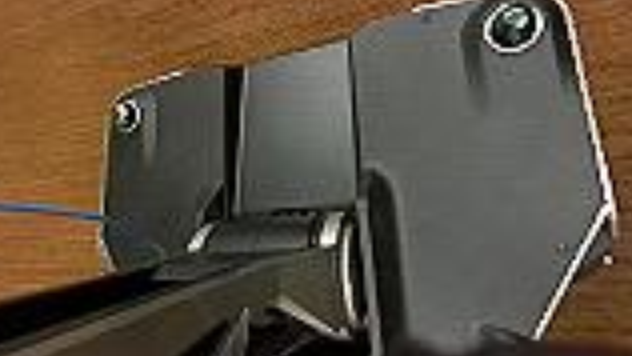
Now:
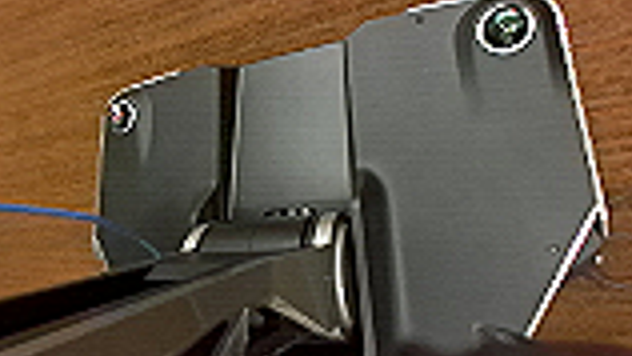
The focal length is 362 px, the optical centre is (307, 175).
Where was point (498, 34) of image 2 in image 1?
[505, 33]
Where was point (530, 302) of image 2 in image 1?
[537, 303]
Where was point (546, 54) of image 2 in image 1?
[554, 53]
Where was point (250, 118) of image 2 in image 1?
[254, 117]
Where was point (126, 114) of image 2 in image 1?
[129, 113]
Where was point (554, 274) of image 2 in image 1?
[561, 275]
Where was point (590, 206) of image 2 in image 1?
[598, 205]
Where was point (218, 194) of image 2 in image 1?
[223, 193]
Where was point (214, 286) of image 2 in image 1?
[225, 288]
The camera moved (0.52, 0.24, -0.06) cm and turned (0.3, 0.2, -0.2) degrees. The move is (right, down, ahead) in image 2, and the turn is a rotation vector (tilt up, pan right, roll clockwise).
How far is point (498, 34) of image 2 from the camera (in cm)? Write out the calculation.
In image 1: (505, 33)
Lens distortion: small
Without the rotation = (505, 33) rotated by (-0.3, -0.2, 0.2) degrees = (503, 36)
Parallax in x = 503 - 498 = 5 px, too small to triangulate
Depth ≈ 37.8 cm
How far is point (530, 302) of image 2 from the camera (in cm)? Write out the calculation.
In image 1: (537, 303)
Lens distortion: small
Without the rotation = (537, 303) rotated by (-0.3, -0.2, 0.2) degrees = (535, 306)
Parallax in x = 535 - 530 = 5 px, too small to triangulate
Depth ≈ 34.5 cm
